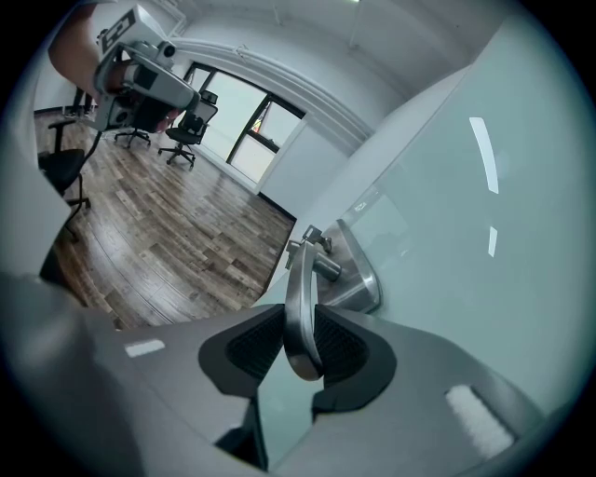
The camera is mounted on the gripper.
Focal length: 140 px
1. What depth would a depth sensor at the camera report for point [346, 143] in metres? Reply in plain English.
Estimated at 1.88 m.
2. Looking at this photo, what's the depth of point [297, 134] in metres? Reply in plain English.
I'd say 1.93 m.
3. How far off is point [298, 187] from whoever took this picture in metres? Reply in plain English.
Estimated at 2.27 m.
4. Give me the range from the camera to point [195, 155]. Answer in metres. Reply in plain English.
1.99 m or so.
5. Along the viewing direction, how far away is point [346, 140] in metres? Reply in plain English.
Somewhere near 1.86 m.
